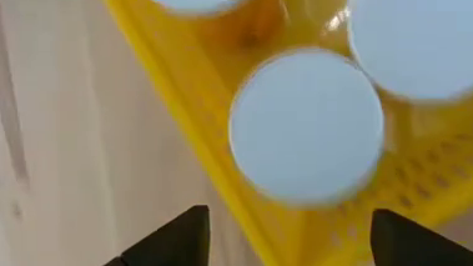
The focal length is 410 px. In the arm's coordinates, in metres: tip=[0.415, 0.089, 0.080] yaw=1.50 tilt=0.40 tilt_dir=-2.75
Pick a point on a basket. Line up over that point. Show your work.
Basket: at (297, 254)
Where the gripper would land: (307, 214)
Error right in the picture ≈ -0.002 m
Error up in the picture ≈ -0.012 m
Picture right, in the arm's axes = (cos(yaw), sin(yaw)) = (cos(1.50), sin(1.50)) = (0.071, 0.997)
Picture up, in the arm's axes = (-sin(yaw), cos(yaw)) = (-0.997, 0.071)
Move = error right × picture right + error up × picture up = -0.002 × (0.071, 0.997) + (-0.012) × (-0.997, 0.071) = (0.012, -0.003) m
Target = tip + move = (0.415, 0.089) + (0.012, -0.003) = (0.427, 0.086) m
Length of the move = √(0.012² + (-0.003)²) = 0.012 m
Lined up to begin with (within 0.02 m)? 0.012 < 0.02, so yes
